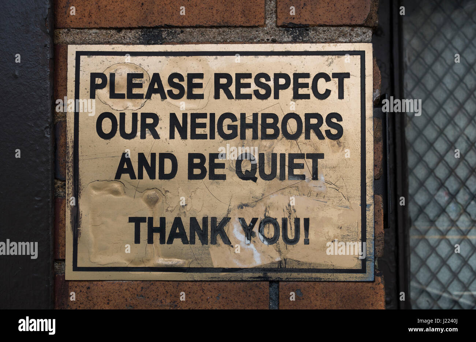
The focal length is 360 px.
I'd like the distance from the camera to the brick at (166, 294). about 11.9 inches
